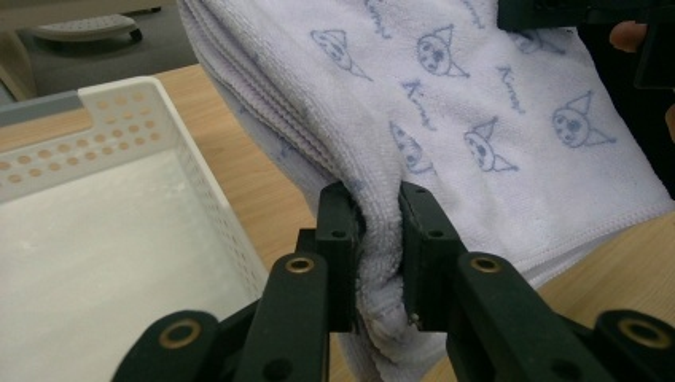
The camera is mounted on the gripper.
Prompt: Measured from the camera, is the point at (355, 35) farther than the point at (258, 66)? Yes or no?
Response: yes

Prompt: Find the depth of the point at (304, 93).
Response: The camera is 94 millimeters from the point at (304, 93).

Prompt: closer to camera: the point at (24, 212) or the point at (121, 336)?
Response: the point at (121, 336)

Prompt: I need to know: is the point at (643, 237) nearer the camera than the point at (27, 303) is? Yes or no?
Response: no

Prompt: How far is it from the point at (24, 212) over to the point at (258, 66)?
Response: Somewhere around 337 millimeters.

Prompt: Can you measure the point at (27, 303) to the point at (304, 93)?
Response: Just about 297 millimeters.

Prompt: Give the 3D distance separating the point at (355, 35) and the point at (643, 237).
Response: It comes to 372 millimeters.

